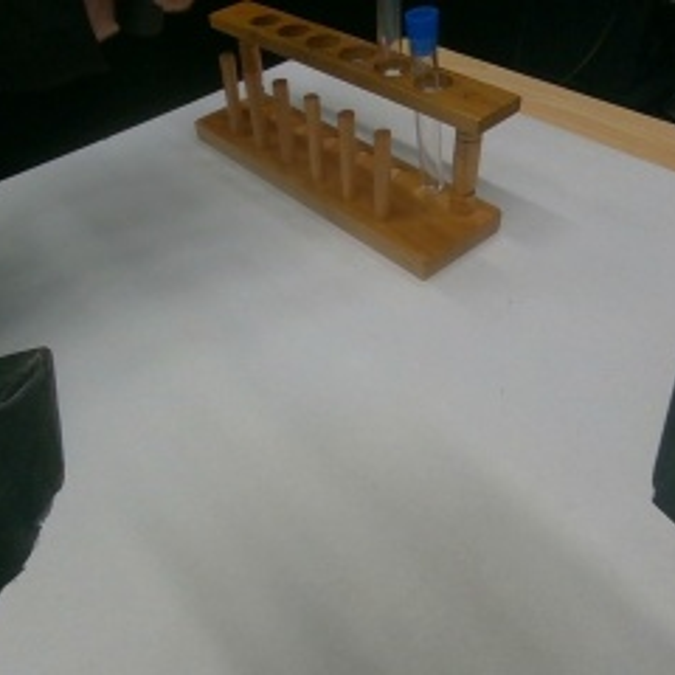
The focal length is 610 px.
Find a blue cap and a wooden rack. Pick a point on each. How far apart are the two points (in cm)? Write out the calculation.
Blue cap: pixel (426, 29), depth ≈ 30.7 cm
Wooden rack: pixel (251, 119), depth ≈ 43.6 cm
Offset in the image plane ≈ 9.7 cm
Depth offset = 43.6 - 30.7 = 12.9 cm
Distance = √(offset in the image plane² + depth offset²) = √(9.7² + 12.9²) = 16.1 cm
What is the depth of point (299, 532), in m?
0.251
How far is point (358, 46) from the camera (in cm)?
36.7
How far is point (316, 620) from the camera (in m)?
0.227
